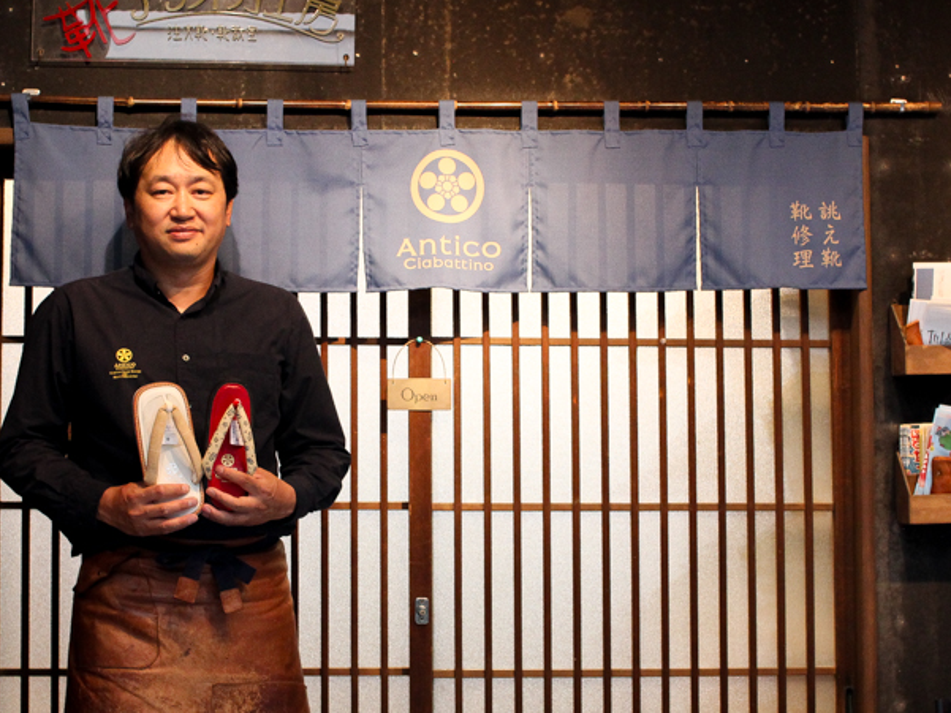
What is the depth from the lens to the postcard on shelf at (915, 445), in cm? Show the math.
Edge pixels: (915, 423), (914, 474)
Physical size parallel to the image plane ≈ 18.7 cm
Size in pixels = √((915 − 914)² + (474 − 423)²) = 51 px
Focal length ≈ 1110 px
Depth = focal length × physical size / size in pixels = 1110 × 18.7 / 51 = 407.0 cm
